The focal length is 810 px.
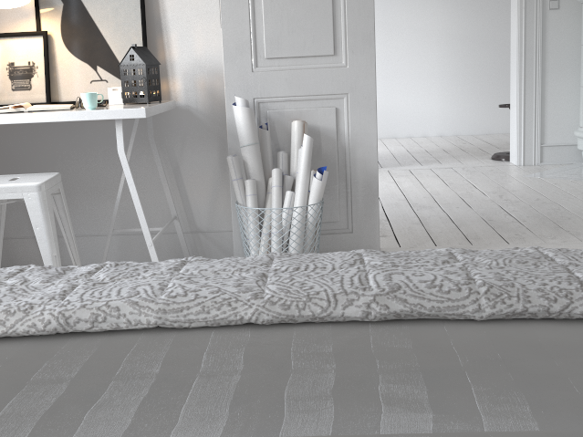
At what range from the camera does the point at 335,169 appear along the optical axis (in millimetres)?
3623

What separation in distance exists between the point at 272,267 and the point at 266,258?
0.22 feet

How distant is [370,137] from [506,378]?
2755 millimetres

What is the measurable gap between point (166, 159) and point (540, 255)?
2.67 meters

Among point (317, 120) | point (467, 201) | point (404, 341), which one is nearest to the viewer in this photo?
point (404, 341)

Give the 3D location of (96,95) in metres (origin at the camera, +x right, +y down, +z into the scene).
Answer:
(-0.75, -0.47, 3.08)

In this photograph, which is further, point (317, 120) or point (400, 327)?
point (317, 120)

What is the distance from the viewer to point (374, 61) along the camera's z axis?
3557 millimetres

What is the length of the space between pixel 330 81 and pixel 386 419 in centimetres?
283

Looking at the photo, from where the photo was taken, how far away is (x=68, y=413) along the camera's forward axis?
876mm

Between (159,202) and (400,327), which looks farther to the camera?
(159,202)

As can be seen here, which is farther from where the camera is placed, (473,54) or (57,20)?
(473,54)

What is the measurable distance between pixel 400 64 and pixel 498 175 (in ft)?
11.2

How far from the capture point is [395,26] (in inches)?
363

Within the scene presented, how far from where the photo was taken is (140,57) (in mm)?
3308

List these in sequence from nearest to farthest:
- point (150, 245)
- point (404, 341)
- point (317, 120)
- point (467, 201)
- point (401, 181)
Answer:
point (404, 341) < point (150, 245) < point (317, 120) < point (467, 201) < point (401, 181)

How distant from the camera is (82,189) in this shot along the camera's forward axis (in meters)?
3.76

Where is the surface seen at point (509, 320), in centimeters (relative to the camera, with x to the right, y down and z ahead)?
(29, 14, 111)

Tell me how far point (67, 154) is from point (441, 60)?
636cm

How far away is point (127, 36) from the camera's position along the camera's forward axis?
356cm

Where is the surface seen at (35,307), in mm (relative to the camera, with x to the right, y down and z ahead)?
(-364, 127, 1137)

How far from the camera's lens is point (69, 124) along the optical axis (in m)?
3.71

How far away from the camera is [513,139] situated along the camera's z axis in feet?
22.2
